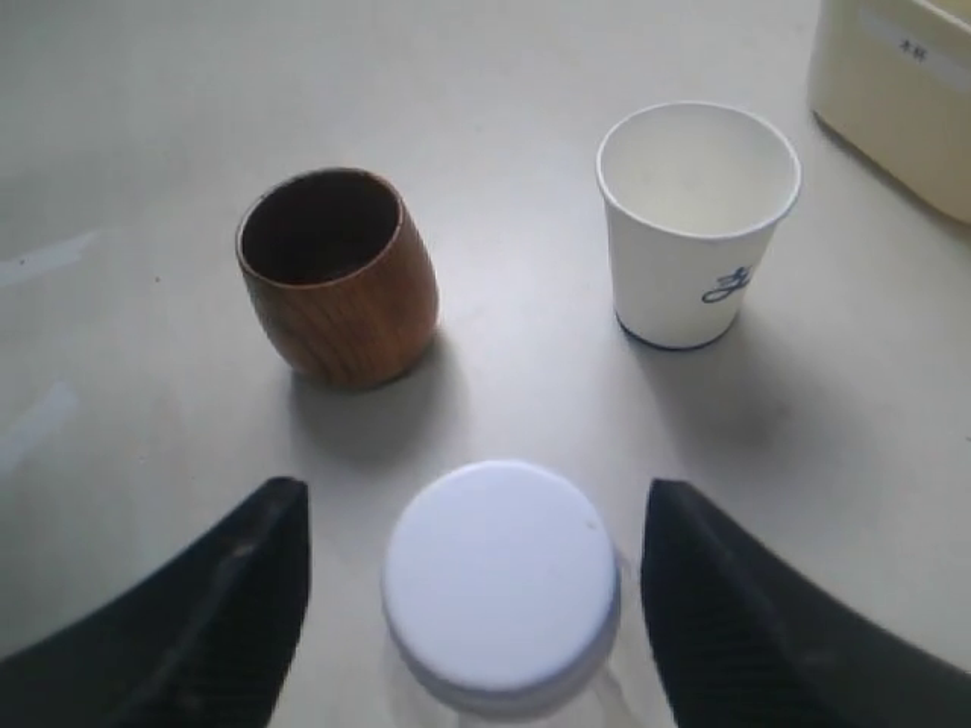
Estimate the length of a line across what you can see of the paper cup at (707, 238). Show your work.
Real size ≈ 9.5 cm
Edges: (690, 104), (720, 334)
Size in pixels = √((720 − 690)² + (334 − 104)²) = 232 px
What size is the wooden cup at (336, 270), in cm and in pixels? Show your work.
Real size ≈ 9.2 cm
Edges: (299, 176), (381, 383)
Size in pixels = √((381 − 299)² + (383 − 176)²) = 223 px
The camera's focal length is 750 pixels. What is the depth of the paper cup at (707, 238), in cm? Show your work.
Depth = focal length × real size / size in pixels = 750 × 9.5 / 232 = 30.7 cm
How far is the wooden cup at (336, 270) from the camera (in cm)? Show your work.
Depth = focal length × real size / size in pixels = 750 × 9.2 / 223 = 30.9 cm
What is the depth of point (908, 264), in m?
0.342
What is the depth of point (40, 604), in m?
0.291
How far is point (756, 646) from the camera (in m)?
0.079
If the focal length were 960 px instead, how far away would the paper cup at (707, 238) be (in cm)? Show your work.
Depth = focal length × real size / size in pixels = 960 × 9.5 / 232 = 39.3 cm
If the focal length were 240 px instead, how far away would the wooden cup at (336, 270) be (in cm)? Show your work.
Depth = focal length × real size / size in pixels = 240 × 9.2 / 223 = 9.9 cm
